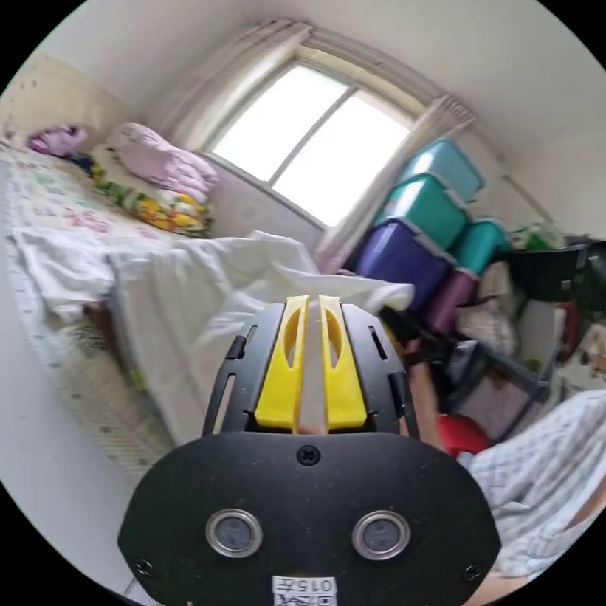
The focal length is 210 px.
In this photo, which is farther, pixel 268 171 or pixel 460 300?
pixel 268 171

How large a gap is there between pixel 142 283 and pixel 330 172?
172.7 centimetres

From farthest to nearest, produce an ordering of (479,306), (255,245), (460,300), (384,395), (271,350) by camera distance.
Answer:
(460,300)
(479,306)
(255,245)
(271,350)
(384,395)

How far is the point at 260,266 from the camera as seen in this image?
369 millimetres

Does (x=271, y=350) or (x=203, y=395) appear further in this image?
(x=203, y=395)

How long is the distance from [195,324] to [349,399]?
0.907 feet

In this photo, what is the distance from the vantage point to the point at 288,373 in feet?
0.253

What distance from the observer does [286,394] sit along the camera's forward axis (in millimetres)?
70

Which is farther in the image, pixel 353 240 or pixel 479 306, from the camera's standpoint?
pixel 353 240

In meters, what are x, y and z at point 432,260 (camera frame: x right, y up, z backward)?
(0.603, 0.191, -0.833)

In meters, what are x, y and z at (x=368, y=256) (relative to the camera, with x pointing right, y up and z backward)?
(0.342, 0.242, -1.027)

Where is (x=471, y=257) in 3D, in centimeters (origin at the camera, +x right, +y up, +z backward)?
(83.8, 22.0, -80.5)

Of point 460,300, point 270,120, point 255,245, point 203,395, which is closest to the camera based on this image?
point 203,395

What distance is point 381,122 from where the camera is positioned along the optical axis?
1402 mm

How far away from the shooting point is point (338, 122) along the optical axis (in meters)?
1.434

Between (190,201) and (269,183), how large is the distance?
2.418 feet

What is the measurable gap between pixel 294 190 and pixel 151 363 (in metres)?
1.700

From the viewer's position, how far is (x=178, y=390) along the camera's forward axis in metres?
0.241

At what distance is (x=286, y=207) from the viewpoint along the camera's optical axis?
144.0 centimetres

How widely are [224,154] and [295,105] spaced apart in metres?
0.836

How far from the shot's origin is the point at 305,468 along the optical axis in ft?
0.144

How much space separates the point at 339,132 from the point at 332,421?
2.117 meters

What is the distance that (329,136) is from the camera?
1469 mm
